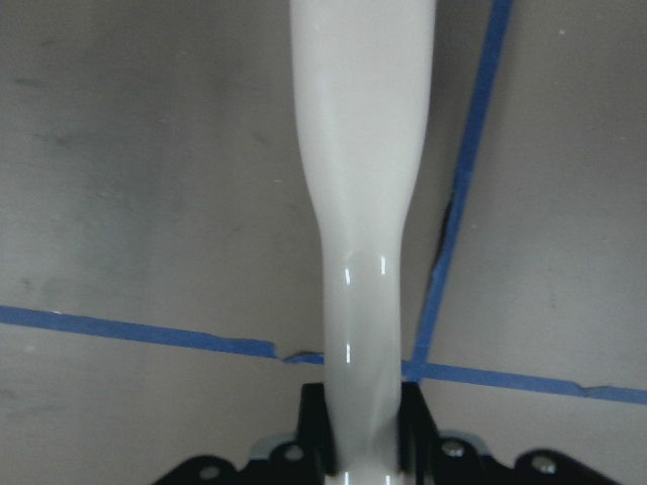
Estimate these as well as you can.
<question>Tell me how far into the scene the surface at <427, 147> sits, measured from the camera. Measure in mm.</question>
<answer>~237 millimetres.</answer>
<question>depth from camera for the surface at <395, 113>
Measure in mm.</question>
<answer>~118 millimetres.</answer>
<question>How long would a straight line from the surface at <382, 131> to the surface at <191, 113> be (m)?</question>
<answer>~0.140 metres.</answer>
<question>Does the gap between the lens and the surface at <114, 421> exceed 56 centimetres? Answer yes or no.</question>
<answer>No.</answer>
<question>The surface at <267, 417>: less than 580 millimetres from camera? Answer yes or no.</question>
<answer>Yes.</answer>
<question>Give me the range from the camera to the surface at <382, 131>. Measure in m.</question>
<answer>~0.117 metres.</answer>
